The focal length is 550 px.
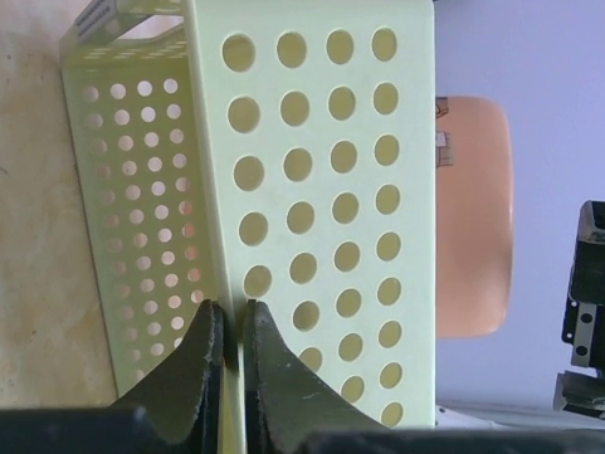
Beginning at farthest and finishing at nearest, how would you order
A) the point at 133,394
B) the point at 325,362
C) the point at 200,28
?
the point at 325,362 → the point at 200,28 → the point at 133,394

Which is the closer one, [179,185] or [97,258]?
[179,185]

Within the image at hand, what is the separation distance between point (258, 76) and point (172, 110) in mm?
129

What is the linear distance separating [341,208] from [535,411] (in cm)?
90.6

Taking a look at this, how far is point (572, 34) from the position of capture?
2.327 ft

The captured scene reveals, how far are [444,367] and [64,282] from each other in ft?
2.489

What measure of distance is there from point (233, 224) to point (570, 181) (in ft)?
2.426

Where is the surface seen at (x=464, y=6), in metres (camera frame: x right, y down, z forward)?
(0.199, -0.275, 0.716)

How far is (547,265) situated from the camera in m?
0.826

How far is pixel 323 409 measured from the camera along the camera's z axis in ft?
0.258

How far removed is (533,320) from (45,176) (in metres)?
0.780

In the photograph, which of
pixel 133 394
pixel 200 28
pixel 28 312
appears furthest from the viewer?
pixel 28 312

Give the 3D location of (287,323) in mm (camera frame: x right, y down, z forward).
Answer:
(-5, 29, 161)

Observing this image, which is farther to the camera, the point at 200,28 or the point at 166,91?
the point at 166,91

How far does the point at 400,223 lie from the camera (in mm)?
174

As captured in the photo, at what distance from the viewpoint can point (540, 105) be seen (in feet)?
2.458

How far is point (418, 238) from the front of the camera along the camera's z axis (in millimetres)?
178

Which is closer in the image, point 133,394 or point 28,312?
point 133,394

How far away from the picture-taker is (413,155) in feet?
0.568

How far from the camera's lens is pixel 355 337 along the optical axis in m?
0.172

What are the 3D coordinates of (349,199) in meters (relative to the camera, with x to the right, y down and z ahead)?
(0.013, -0.008, 0.165)

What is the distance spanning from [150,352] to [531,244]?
0.664 m

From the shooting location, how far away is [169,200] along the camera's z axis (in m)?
0.277
